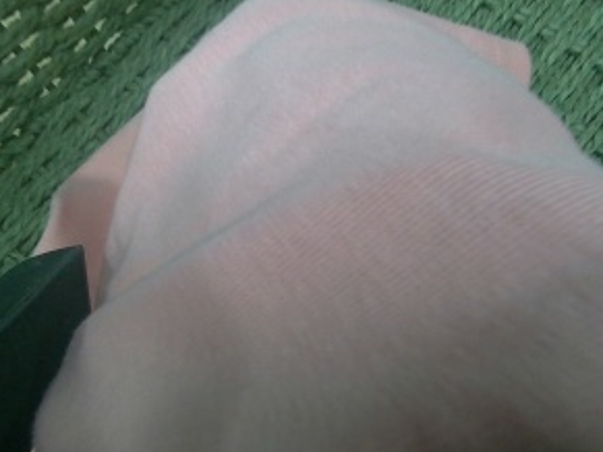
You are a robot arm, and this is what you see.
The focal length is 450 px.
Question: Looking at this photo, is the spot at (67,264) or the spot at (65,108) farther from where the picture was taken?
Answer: The spot at (65,108)

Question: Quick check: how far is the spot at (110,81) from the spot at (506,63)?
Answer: 13.0 centimeters

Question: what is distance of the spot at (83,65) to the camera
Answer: 15.4 centimeters

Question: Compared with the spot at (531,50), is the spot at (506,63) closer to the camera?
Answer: Yes

